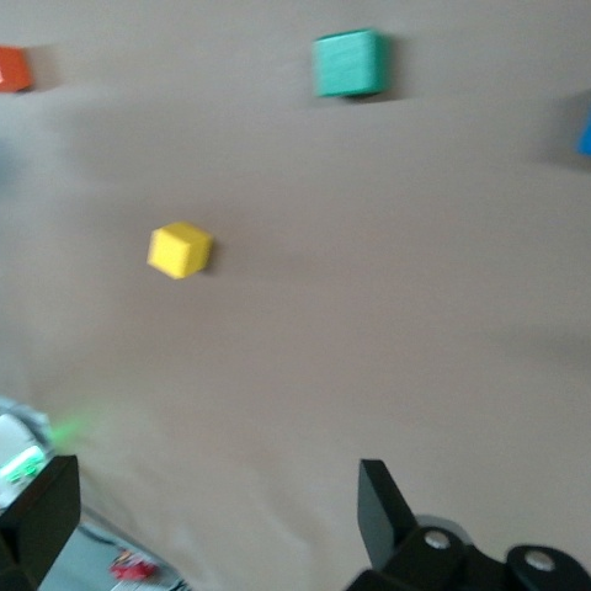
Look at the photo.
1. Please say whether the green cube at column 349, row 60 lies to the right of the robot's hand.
yes
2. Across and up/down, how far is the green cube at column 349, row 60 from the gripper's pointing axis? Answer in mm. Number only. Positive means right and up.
94, 234
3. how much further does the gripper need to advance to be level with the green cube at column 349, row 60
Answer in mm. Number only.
275
